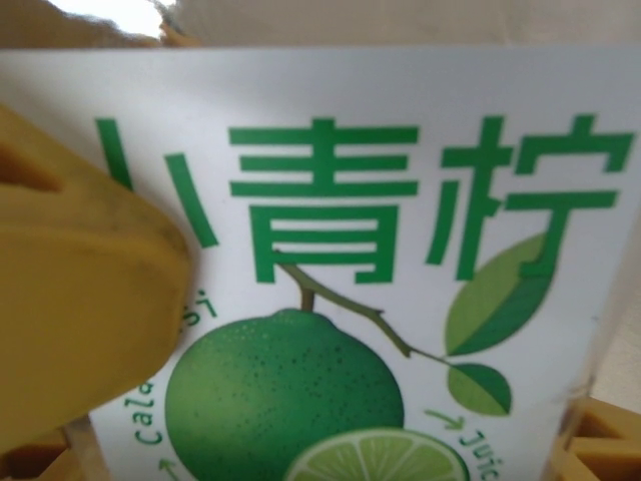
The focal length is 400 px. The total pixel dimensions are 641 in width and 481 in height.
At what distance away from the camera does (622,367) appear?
26.2 cm

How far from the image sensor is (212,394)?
0.05 metres

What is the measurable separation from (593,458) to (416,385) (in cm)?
3.5

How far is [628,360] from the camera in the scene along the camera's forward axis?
0.26m

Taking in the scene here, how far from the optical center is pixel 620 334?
0.27 meters

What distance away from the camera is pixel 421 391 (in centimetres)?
4.6

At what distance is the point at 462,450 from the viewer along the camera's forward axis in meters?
0.05

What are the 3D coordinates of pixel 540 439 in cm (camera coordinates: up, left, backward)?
(-2.6, -2.8, -5.0)

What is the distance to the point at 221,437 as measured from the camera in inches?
1.95

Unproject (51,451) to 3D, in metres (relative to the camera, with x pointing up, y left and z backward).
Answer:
(-0.032, 0.040, -0.059)

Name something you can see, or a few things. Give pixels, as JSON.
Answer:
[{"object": "white lime label", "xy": [380, 281]}]

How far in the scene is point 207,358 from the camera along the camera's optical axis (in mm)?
46
